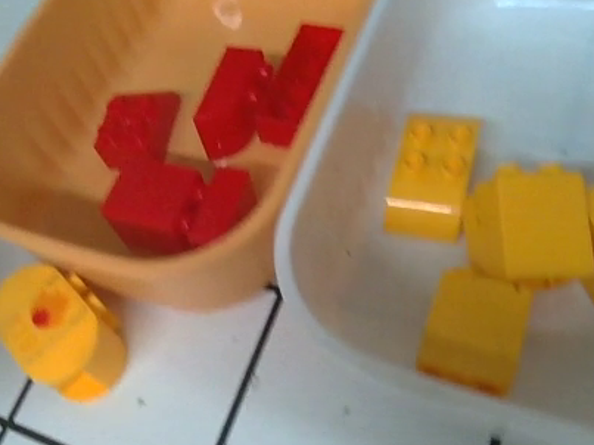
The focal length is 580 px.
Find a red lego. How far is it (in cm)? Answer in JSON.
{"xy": [294, 87], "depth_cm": 27.7}
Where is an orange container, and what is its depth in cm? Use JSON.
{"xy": [133, 18], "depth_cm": 33.8}
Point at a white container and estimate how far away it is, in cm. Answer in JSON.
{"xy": [566, 47], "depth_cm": 27.7}
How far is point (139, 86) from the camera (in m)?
0.338
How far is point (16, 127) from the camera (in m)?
0.289
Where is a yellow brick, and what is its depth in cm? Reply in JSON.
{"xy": [431, 176], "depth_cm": 24.5}
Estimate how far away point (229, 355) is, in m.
0.257
